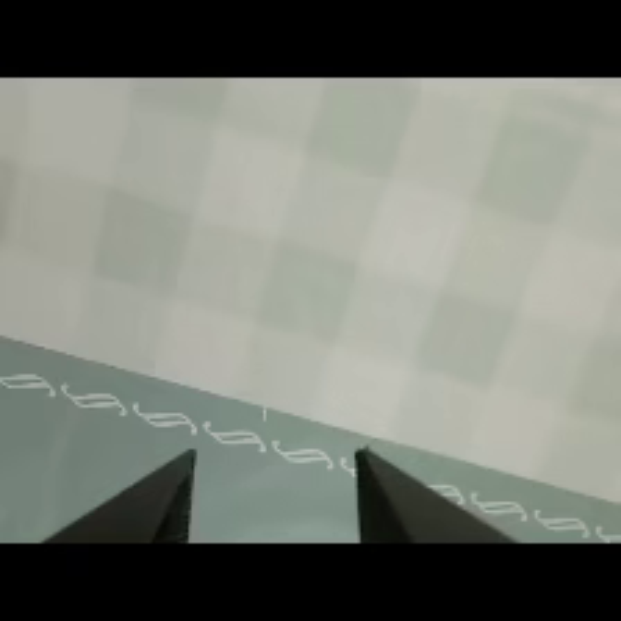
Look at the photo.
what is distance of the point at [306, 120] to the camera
The depth is 280mm.
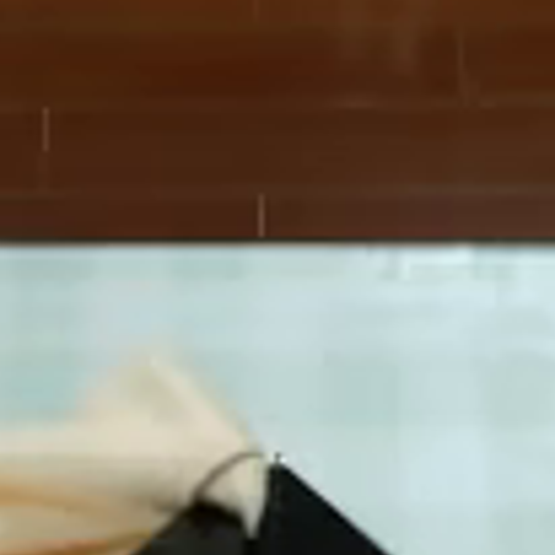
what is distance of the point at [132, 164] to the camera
The depth is 1421mm.
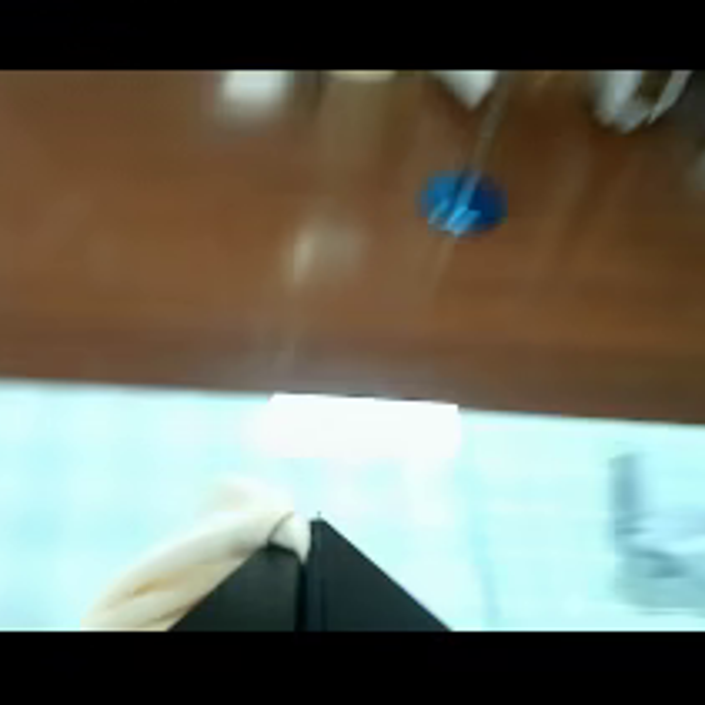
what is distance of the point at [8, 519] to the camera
The depth is 638mm.
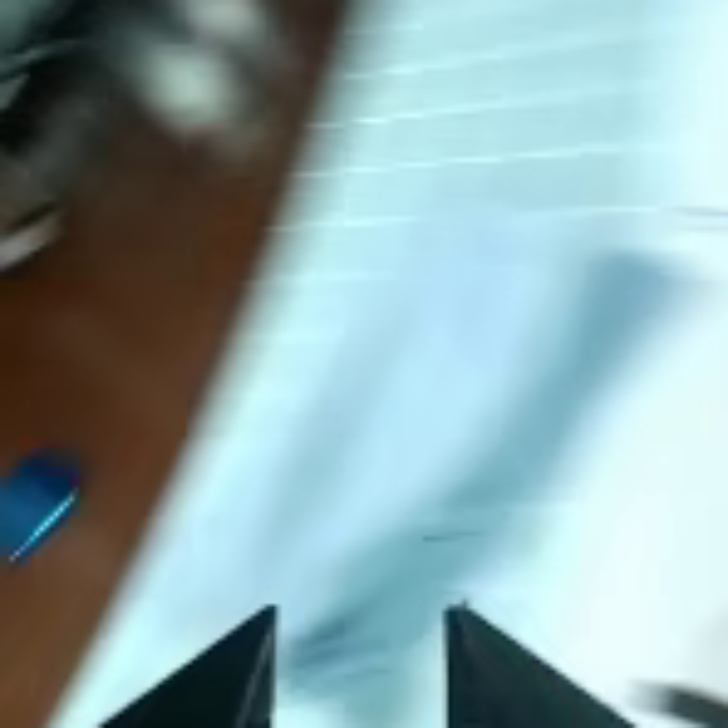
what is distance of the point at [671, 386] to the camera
The depth is 494mm.
